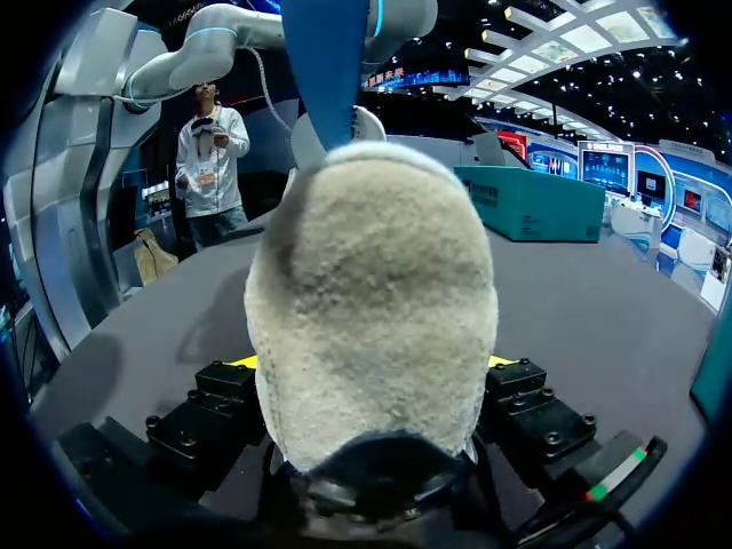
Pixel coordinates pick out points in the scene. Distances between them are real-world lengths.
> Give an estimate of the distance between the point at [566, 333] and the point at [407, 135].
2711 millimeters.
> In terms of depth, which comes first from the camera: the point at [188, 259] or the point at [448, 146]?
The point at [188, 259].
> Checking: how far is the point at [528, 180] from my camera right now?
356 millimeters.
